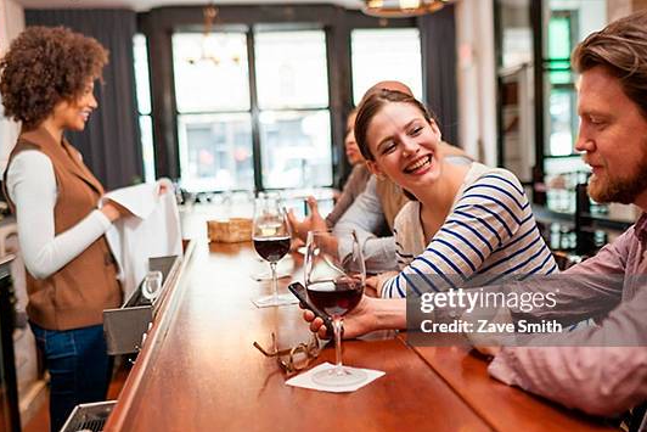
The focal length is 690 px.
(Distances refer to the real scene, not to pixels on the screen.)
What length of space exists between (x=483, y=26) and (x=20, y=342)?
5859mm

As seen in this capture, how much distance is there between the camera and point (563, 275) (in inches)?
50.6

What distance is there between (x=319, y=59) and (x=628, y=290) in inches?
300

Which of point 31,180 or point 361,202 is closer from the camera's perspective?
point 31,180

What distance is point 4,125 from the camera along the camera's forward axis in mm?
4927

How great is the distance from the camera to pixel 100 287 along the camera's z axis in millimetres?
2297

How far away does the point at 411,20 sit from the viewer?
8.58m

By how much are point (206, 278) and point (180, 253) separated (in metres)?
0.63

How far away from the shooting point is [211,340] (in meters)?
1.23

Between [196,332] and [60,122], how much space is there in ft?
4.50

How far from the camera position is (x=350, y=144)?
331 cm

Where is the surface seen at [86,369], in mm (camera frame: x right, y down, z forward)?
(-757, 491, 2221)

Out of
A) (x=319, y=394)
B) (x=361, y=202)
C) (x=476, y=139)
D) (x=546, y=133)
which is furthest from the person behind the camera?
(x=476, y=139)

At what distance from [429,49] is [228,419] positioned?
803cm

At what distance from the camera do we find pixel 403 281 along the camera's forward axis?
1.41 m

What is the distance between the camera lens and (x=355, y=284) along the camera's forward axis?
1004 mm

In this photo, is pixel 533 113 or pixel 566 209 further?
pixel 533 113

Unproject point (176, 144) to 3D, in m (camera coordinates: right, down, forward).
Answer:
(-1.73, -0.85, 8.22)

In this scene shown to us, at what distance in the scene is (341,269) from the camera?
104 centimetres

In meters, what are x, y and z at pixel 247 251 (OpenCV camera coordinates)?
(-0.27, 0.12, 2.43)

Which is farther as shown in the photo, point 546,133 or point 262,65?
point 262,65

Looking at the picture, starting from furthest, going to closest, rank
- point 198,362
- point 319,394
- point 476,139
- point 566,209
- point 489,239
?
point 476,139
point 566,209
point 489,239
point 198,362
point 319,394

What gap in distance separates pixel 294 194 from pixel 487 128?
2327 mm
